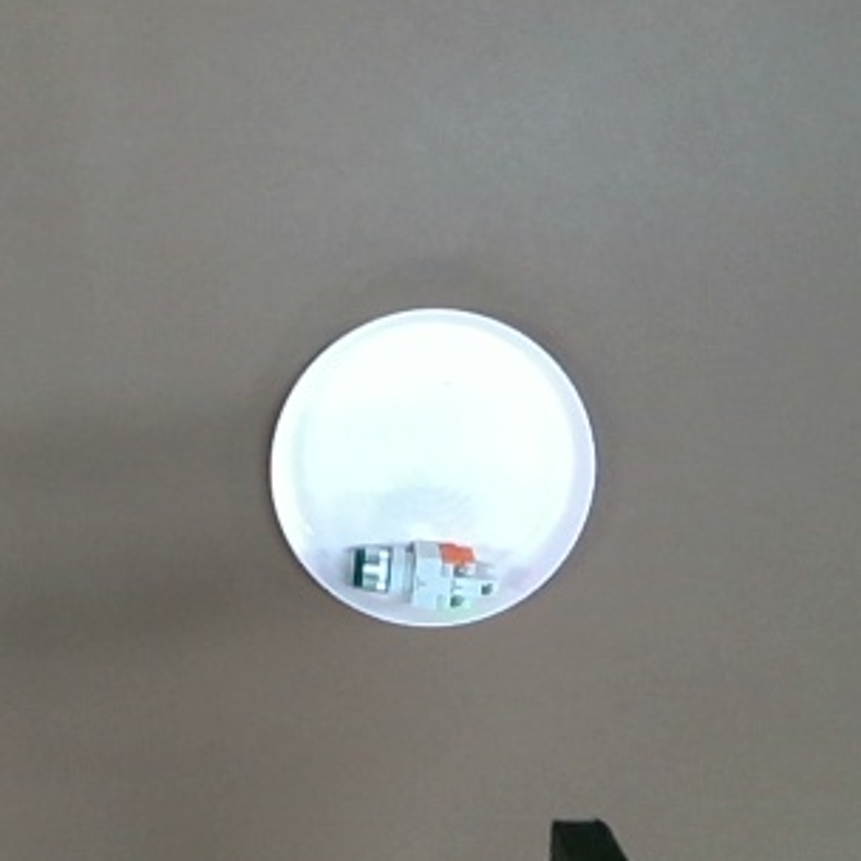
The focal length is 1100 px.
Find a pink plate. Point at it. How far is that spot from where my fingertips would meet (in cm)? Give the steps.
Where the fingertips would meet: at (228, 845), depth ≈ 16.4 cm
Pink plate: at (434, 431), depth ≈ 63.3 cm
Ahead = object depth - fingertip depth = 63.3 - 16.4 = 46.9 cm
Right of the fingertips ≈ 8.8 cm
Down from the fingertips ≈ -6.8 cm
Total distance = sqrt(ahead^2 + right^2 + down^2) = sqrt(46.9^2 + 8.8^2 + (-6.8)^2) = 48.2 cm
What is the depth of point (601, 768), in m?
0.67
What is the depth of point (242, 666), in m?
0.67
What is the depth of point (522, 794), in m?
0.67
